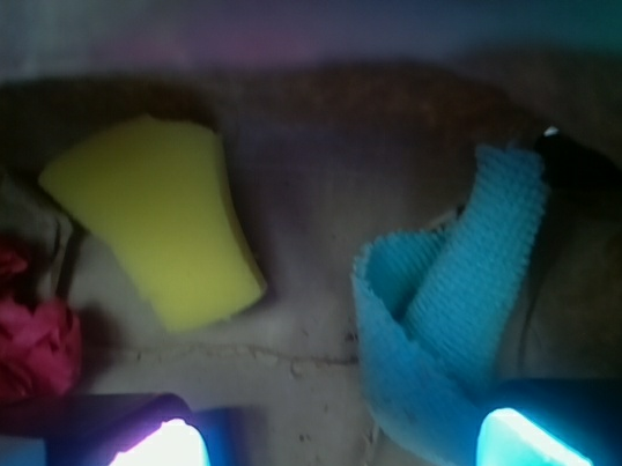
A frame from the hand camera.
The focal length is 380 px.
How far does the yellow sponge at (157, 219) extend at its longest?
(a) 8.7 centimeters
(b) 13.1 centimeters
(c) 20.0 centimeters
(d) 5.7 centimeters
(d) 5.7 centimeters
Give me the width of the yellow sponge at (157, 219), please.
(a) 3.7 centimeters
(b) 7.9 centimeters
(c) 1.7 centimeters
(a) 3.7 centimeters
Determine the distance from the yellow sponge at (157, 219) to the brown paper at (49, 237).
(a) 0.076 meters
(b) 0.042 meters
(b) 0.042 meters
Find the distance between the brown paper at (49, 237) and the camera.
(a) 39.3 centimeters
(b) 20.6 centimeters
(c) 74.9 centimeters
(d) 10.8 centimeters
(d) 10.8 centimeters
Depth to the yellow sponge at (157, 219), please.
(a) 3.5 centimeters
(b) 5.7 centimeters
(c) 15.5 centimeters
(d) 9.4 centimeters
(d) 9.4 centimeters
